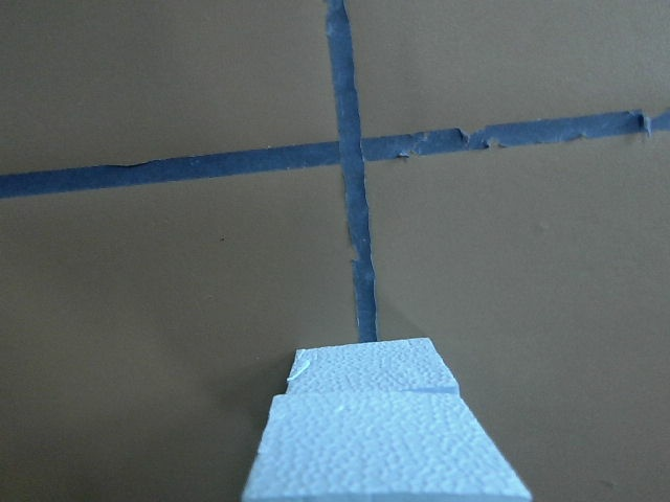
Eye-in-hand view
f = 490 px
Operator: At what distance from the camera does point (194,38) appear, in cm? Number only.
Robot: 20.4
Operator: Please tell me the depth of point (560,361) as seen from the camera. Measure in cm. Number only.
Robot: 22.2
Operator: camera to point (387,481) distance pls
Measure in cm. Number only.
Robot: 11.2
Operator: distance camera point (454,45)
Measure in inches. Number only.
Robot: 8.1
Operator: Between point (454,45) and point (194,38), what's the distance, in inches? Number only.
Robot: 4.3
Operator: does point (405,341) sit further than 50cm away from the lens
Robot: no
